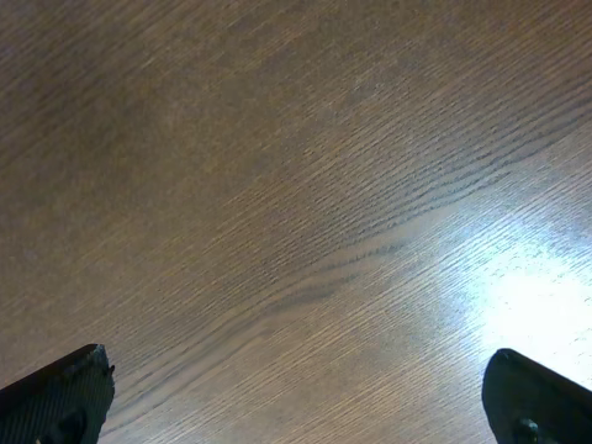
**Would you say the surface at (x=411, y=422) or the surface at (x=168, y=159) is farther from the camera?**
the surface at (x=411, y=422)

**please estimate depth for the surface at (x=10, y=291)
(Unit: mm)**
approx. 243 millimeters

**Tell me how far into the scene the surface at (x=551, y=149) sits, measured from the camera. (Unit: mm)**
approx. 237 millimeters

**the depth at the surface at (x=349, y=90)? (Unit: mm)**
approx. 227 millimeters

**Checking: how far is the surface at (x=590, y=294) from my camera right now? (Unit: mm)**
approx. 256 millimeters

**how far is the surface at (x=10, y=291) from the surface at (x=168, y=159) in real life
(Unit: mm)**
approx. 128 millimeters

